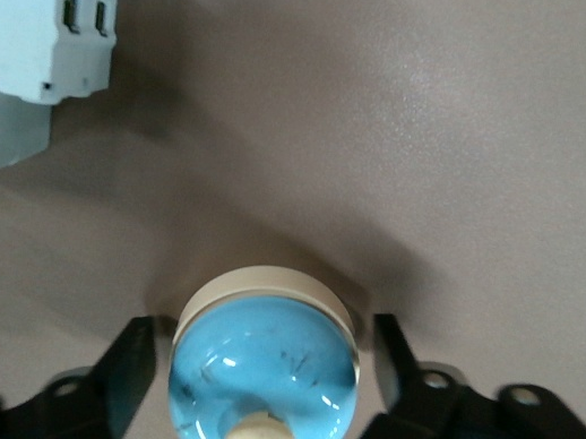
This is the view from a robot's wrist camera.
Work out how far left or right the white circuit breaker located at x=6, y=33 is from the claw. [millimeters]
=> left by 52
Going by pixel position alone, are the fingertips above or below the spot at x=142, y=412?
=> Above.
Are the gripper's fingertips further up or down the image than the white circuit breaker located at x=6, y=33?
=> Down.
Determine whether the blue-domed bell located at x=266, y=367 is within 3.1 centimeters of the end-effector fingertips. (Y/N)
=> N.
